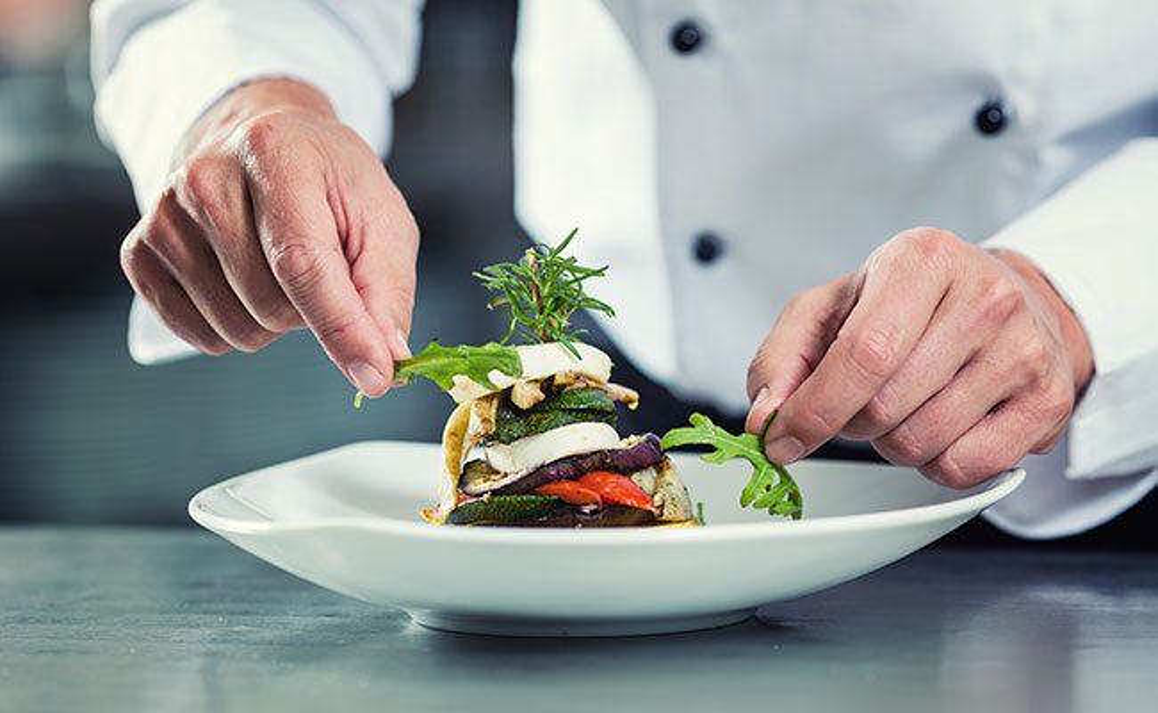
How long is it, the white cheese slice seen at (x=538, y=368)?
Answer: Approximately 6.0 centimetres
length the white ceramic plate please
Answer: Approximately 25.4 centimetres
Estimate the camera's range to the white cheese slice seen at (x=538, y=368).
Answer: Approximately 65.8 centimetres
